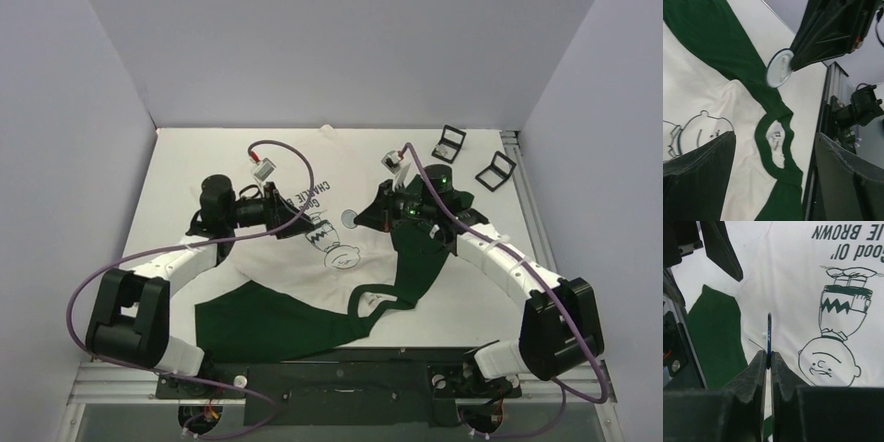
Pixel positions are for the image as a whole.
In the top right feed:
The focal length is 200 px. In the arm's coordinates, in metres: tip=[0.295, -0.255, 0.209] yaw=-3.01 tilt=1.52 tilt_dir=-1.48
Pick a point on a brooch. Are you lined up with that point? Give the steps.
Brooch: at (780, 68)
Where the gripper would land if lowered vertically: (686, 187)
Offset right in the image ~ 0.008 m
Offset up in the image ~ 0.084 m
Image right, in the arm's axes = (cos(yaw), sin(yaw)) = (cos(-3.01), sin(-3.01)) = (-0.991, -0.131)
Image up, in the arm's axes = (-sin(yaw), cos(yaw)) = (0.131, -0.991)
Move = offset right * image right + offset up * image up = 0.008 * (-0.991, -0.131) + 0.084 * (0.131, -0.991) = (0.003, -0.084) m
Target = tip + move = (0.295, -0.255) + (0.003, -0.084) = (0.298, -0.339) m
Distance to move = sqrt(0.003**2 + (-0.084)**2) = 0.084 m
Lined up (within 0.02 m)? 0.084 >= 0.02, so no
